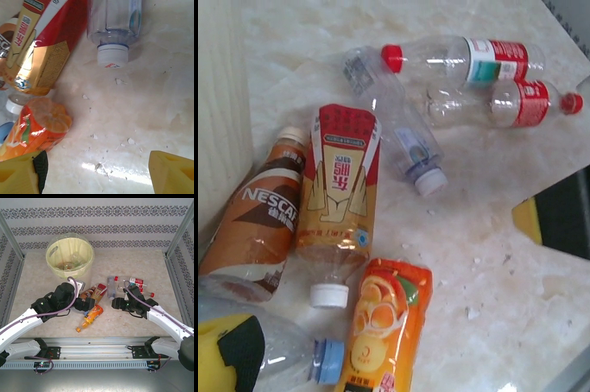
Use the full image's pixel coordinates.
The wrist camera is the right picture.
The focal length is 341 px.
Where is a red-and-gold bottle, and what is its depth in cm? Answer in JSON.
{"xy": [339, 199], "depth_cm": 28.0}
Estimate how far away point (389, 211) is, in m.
0.36
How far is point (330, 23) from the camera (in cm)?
43.9
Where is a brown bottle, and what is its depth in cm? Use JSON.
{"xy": [265, 229], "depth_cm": 25.9}
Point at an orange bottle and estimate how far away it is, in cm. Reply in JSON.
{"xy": [383, 332], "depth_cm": 25.6}
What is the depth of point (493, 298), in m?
0.36
